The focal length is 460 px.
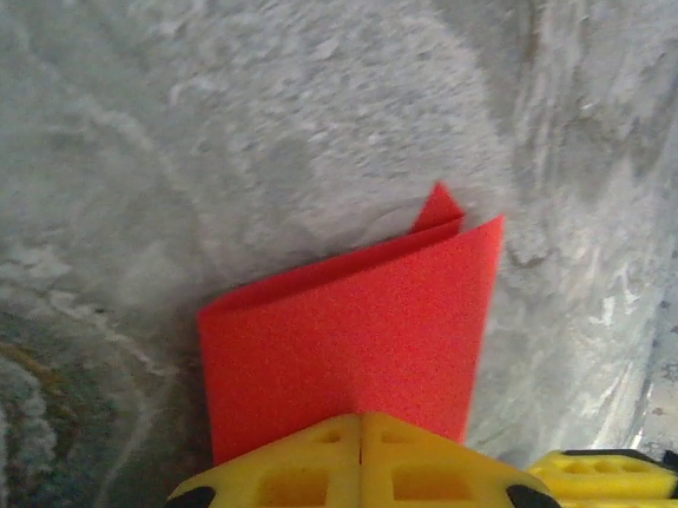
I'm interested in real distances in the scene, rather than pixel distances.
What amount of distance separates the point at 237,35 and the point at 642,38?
23.7cm

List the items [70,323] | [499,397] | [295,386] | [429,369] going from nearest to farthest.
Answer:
1. [70,323]
2. [295,386]
3. [429,369]
4. [499,397]

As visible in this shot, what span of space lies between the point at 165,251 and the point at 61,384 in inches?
0.88

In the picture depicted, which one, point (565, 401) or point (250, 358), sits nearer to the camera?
point (250, 358)

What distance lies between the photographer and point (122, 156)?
0.062m

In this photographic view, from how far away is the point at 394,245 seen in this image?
4.21 inches

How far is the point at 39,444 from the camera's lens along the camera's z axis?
6.1 cm

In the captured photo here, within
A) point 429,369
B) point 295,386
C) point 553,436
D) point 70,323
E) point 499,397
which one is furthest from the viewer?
point 553,436

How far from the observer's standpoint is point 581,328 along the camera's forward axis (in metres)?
0.252

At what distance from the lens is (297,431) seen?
0.266 feet

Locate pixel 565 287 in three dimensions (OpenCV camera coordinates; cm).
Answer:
(10.7, 1.6, 21.4)

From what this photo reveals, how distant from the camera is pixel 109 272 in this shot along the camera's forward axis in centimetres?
6.3

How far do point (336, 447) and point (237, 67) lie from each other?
0.062 metres

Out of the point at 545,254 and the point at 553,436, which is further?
the point at 553,436

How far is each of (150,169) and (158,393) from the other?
1.35 inches

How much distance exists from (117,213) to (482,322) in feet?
0.398

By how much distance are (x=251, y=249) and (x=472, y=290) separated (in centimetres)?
8.3

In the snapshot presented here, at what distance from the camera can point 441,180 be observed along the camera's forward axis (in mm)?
119

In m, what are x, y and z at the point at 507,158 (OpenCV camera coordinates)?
(0.053, -0.030, 0.144)

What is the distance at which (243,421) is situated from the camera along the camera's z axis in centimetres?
8.0

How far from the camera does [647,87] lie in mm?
254

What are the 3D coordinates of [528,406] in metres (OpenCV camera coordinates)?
(0.089, 0.071, 0.211)

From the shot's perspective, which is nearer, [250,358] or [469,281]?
[250,358]
